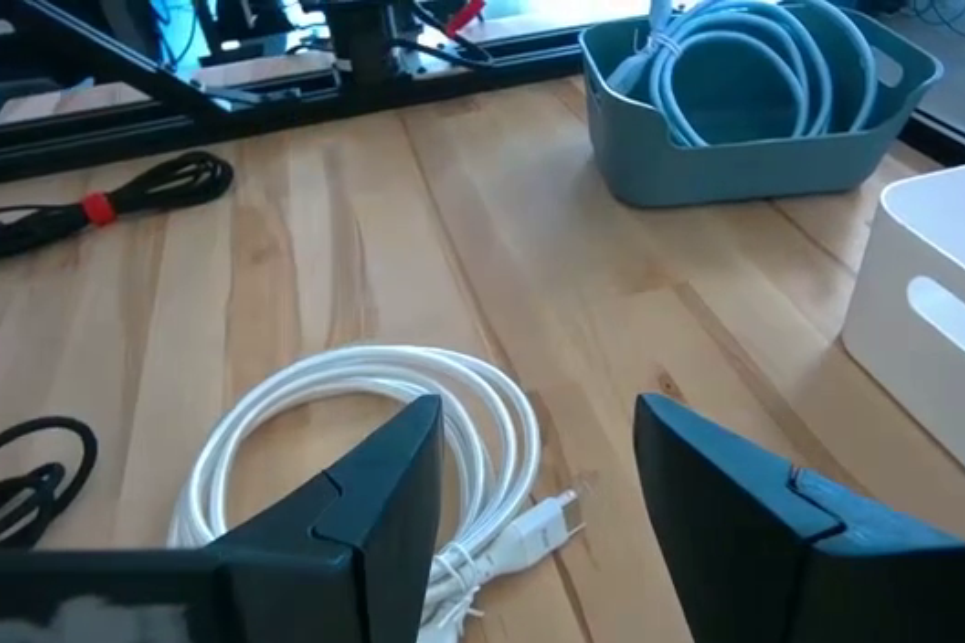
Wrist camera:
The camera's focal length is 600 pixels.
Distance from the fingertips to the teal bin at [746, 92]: 44.8 centimeters.
